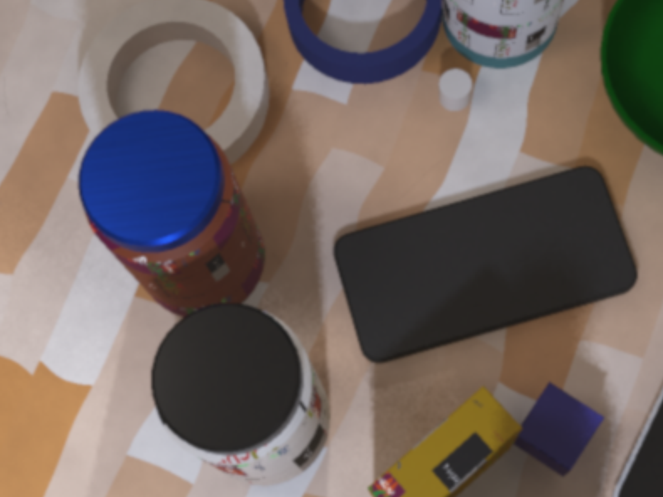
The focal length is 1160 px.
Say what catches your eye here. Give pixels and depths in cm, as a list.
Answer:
- jar [172,210]: 53.0 cm

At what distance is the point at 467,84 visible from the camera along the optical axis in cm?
67.2

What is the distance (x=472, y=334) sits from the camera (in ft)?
2.107

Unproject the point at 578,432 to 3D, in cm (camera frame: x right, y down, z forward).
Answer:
(12.7, 9.4, 59.7)

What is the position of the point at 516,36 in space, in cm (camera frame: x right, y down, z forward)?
(10.3, -11.9, 65.4)

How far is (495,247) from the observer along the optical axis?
2.146ft

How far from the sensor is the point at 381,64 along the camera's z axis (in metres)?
0.674

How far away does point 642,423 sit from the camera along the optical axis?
2.062 ft

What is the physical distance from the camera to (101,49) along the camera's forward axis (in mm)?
690

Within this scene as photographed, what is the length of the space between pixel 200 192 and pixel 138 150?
1.44 inches

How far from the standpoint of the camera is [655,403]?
0.625 metres

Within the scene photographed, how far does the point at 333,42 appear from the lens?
706mm
